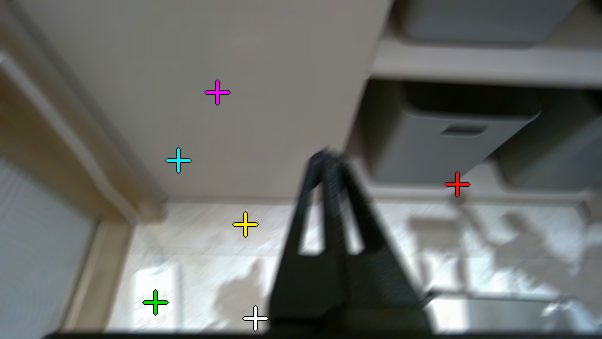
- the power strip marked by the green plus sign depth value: 26.5 in
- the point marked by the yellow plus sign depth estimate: 31.3 in
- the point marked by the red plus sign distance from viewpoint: 33.2 in
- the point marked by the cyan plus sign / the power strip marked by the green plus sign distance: 12.8 in
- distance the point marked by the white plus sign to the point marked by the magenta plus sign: 20.3 in
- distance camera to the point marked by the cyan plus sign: 24.5 in
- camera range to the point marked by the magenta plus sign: 18.0 in
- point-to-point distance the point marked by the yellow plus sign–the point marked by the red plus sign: 23.2 in
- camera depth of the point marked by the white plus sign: 27.5 in
